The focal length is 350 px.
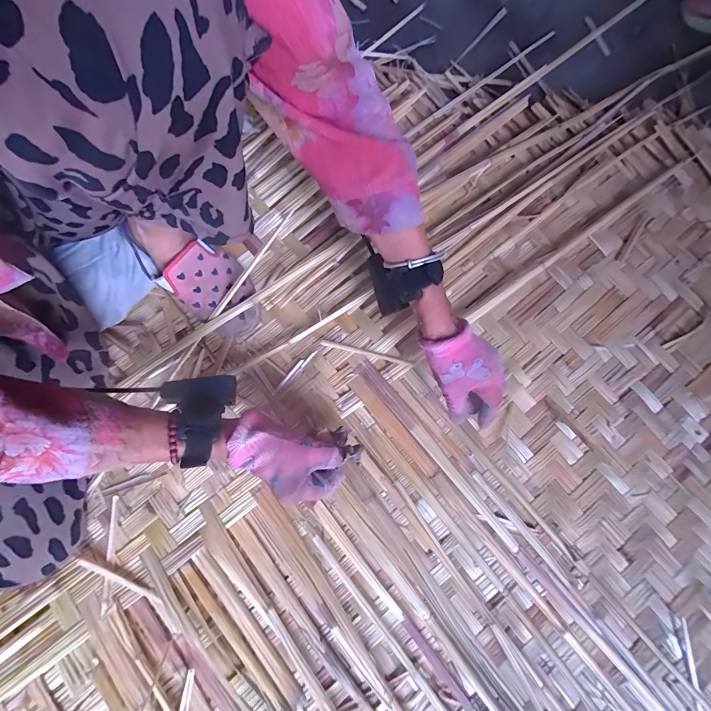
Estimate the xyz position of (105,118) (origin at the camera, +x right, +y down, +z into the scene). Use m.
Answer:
(-0.099, -0.094, 0.140)

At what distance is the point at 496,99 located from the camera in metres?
0.575

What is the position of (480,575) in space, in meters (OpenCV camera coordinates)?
(0.152, 0.268, 0.430)

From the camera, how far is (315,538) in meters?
0.417

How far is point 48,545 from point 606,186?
870 millimetres

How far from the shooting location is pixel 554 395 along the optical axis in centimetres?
47.6

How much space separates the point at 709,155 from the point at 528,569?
0.704 metres

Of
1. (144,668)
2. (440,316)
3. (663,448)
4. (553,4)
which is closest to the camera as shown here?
(440,316)

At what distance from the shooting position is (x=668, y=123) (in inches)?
22.80

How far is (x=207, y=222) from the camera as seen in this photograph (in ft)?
0.898

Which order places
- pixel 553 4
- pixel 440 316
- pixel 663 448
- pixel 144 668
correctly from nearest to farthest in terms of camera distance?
pixel 440 316
pixel 144 668
pixel 663 448
pixel 553 4

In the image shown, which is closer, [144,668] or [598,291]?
[144,668]

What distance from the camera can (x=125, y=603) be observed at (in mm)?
407

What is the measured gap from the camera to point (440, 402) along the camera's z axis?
462 mm

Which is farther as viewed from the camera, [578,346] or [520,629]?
[578,346]

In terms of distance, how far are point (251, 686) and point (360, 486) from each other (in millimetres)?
257

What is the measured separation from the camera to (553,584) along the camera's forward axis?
1.381ft

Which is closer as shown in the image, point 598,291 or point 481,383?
point 481,383

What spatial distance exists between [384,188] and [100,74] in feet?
0.723

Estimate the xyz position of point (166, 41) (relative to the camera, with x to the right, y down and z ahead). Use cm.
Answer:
(-6.9, -11.4, 12.8)

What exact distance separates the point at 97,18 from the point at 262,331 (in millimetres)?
391

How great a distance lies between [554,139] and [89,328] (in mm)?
722

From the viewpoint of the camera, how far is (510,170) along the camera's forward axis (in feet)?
1.810
